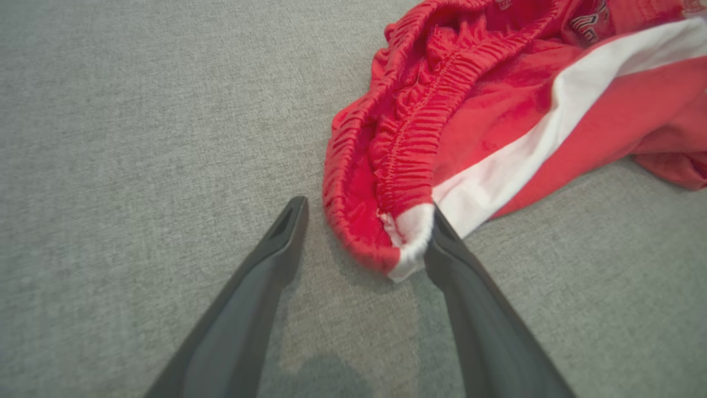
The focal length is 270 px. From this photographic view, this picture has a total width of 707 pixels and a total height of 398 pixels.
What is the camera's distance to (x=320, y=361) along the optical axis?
0.084 metres

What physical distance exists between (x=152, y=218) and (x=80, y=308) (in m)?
0.035

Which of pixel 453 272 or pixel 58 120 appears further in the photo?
pixel 58 120

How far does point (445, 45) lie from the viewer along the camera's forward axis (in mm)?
133

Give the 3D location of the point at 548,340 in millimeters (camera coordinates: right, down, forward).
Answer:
(74, 58, 98)

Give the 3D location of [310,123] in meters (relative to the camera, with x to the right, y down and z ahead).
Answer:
(-0.021, -0.031, 0.127)

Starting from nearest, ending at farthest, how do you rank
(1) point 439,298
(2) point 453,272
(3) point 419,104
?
(2) point 453,272, (1) point 439,298, (3) point 419,104

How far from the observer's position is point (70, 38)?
0.142 m

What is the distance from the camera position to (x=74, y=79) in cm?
12.6

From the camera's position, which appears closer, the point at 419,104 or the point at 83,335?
the point at 83,335

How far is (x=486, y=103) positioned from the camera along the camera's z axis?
122 mm

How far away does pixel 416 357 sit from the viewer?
8.9cm

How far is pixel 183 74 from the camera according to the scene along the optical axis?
5.28 inches

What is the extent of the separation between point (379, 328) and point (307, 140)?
0.270 feet

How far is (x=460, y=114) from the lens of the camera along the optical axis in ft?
0.381

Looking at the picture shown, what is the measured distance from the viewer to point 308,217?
9.8 centimetres

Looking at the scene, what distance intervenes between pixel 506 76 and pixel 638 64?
5.8 cm

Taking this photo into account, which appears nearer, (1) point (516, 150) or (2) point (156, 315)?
(2) point (156, 315)

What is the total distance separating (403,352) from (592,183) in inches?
5.15

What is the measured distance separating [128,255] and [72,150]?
0.058 meters

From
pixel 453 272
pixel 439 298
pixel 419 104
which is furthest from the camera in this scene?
pixel 419 104

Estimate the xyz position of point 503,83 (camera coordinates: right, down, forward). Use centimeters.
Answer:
(8.2, -5.8, 14.5)
